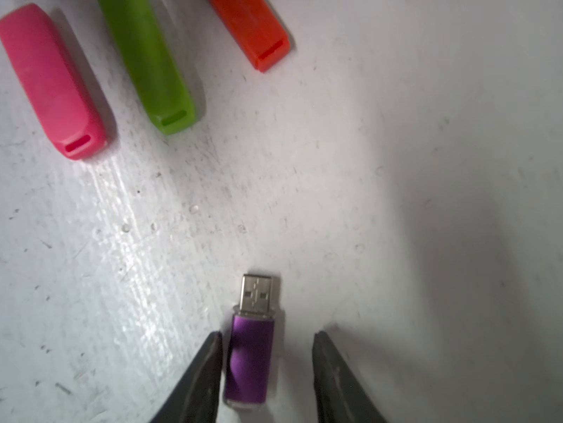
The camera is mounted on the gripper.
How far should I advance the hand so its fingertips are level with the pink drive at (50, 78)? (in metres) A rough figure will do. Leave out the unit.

0.04

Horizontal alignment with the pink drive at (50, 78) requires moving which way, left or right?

left

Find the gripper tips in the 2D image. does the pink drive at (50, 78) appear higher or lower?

Higher

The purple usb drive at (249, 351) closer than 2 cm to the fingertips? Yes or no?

Yes

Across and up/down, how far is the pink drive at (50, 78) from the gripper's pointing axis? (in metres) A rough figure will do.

left by 0.08 and up by 0.09

